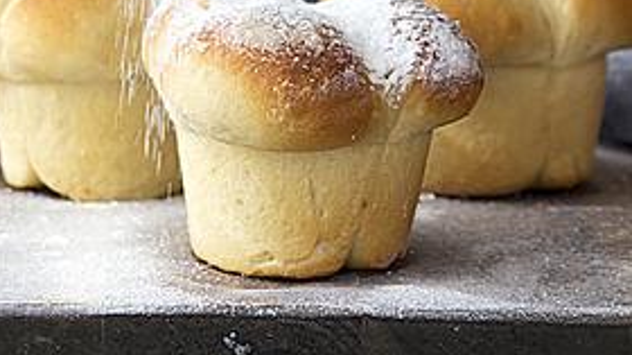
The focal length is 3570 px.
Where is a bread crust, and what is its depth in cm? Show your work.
Location: (303, 66)
Endpoints: (145, 53), (479, 80)
Span in pixels = sqrt((479 - 145)**2 + (80 - 53)**2) = 335 px
Real span ~ 7.9 cm
Depth = focal length * real span / span in pixels = 3570 * 7.9 / 335 = 84.2 cm
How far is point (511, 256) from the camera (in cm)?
87.2
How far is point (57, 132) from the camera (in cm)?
91.4
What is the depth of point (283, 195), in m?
0.850
